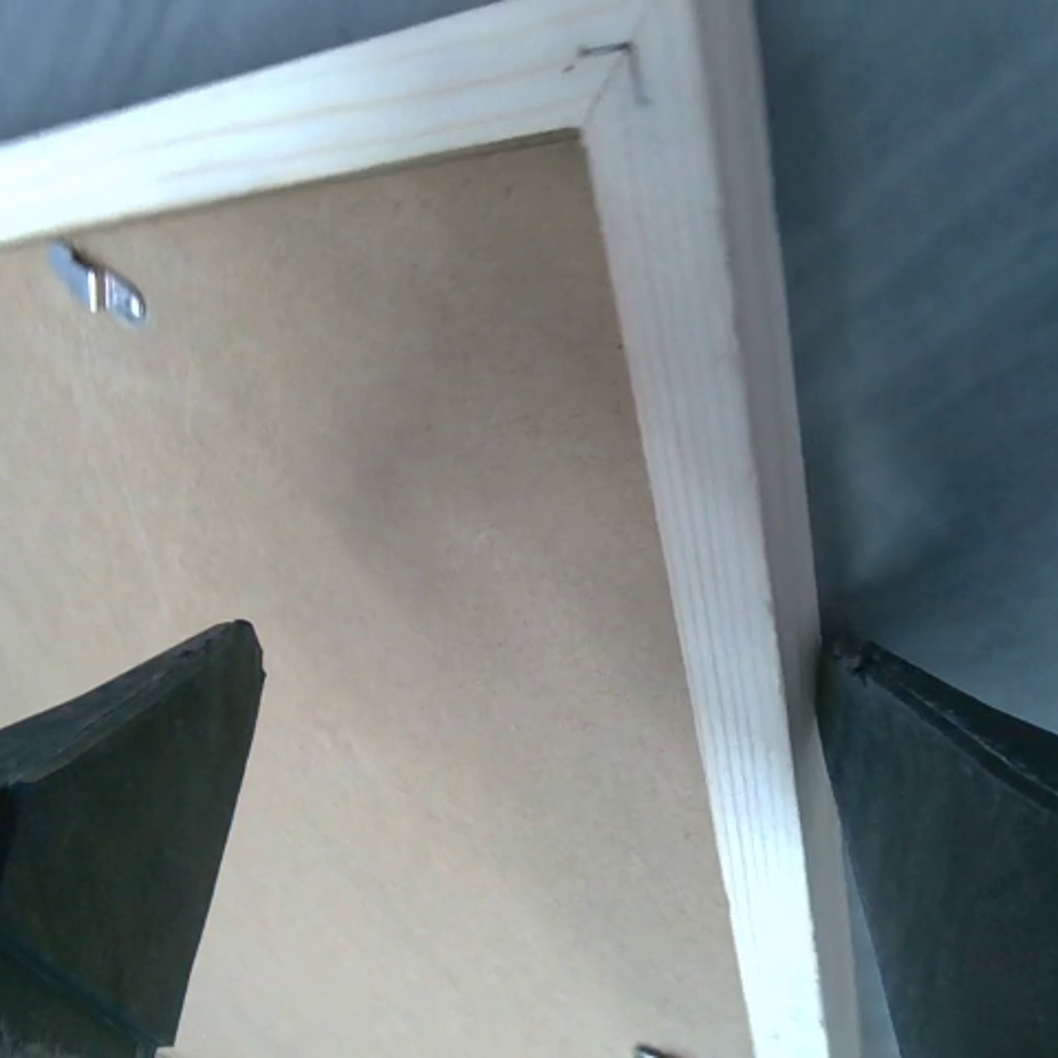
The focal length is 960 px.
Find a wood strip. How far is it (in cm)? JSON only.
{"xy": [677, 120], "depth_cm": 11.0}
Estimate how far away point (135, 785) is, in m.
0.11
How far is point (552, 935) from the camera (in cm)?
21.5
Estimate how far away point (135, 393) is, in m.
0.19
